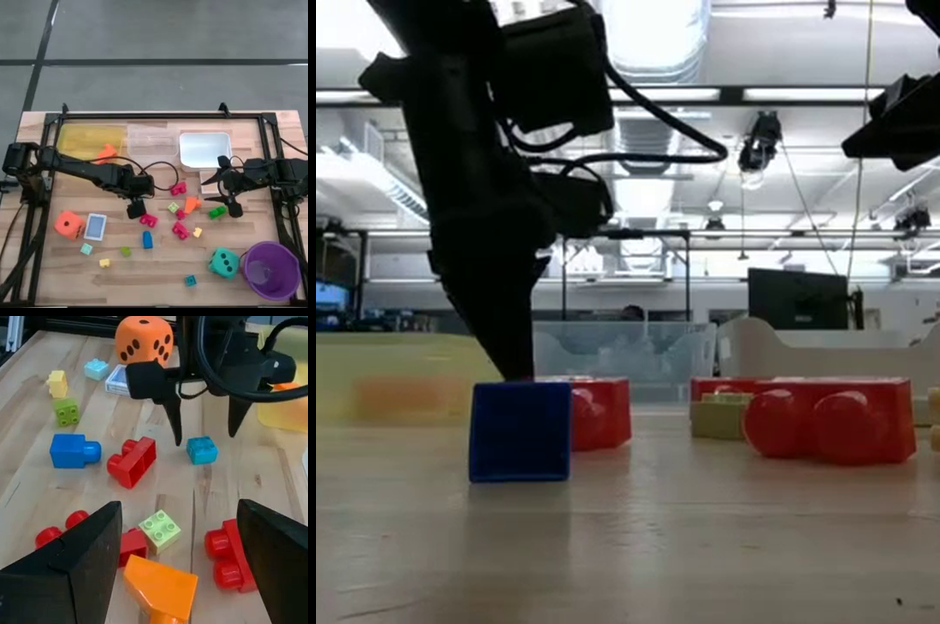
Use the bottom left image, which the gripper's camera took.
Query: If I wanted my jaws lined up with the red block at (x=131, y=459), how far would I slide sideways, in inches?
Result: 1.7 in to the left
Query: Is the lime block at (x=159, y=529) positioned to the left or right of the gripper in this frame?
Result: left
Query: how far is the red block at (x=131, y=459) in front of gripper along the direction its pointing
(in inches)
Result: approx. 8.5 in
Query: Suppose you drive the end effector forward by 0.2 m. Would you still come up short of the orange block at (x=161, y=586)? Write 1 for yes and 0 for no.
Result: 0
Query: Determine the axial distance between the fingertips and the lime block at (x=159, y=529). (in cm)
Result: approx. 14.6 cm
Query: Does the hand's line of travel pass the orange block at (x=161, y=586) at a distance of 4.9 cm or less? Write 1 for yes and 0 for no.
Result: 0
